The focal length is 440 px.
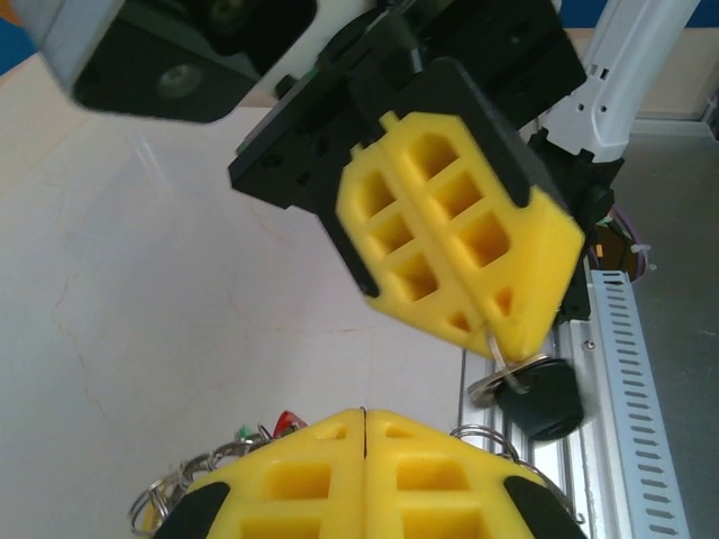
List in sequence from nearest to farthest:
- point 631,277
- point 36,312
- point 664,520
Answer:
point 664,520
point 631,277
point 36,312

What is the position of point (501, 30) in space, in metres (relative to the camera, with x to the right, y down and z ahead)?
(0.039, -0.066, 0.122)

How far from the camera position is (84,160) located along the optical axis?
718 mm

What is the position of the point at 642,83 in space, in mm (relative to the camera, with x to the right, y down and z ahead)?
(228, -150, 353)

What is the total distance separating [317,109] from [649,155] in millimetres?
655

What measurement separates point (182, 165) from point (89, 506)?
1.581 feet

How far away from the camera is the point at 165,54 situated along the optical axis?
82 mm

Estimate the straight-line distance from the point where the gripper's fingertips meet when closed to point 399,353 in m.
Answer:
0.358

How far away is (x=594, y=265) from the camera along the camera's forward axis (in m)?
0.500

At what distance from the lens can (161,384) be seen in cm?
44.3

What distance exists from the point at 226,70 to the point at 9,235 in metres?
0.691

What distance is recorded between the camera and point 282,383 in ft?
1.423

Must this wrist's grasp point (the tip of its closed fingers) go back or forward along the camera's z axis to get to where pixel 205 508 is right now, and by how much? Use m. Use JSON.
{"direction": "back", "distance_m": 0.035}

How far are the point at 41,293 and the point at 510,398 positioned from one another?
606 millimetres

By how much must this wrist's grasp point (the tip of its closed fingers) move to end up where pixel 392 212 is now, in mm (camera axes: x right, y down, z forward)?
(7, -49, 18)

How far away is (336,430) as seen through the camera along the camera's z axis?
82 millimetres

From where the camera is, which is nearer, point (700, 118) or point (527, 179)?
point (527, 179)

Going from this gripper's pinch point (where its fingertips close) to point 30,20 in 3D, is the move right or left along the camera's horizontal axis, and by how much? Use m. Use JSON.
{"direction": "left", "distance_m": 0.061}

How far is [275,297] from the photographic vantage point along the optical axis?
0.504 m

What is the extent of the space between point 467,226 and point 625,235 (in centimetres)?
50.1

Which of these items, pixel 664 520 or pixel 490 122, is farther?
pixel 664 520

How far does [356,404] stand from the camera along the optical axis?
414mm

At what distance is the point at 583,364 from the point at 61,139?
0.874m

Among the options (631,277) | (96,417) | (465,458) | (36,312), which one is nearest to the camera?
(465,458)

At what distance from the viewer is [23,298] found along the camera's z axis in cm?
53.3

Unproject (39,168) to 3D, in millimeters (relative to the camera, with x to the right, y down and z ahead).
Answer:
(-521, -162, 711)

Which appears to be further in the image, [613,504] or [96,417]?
[96,417]
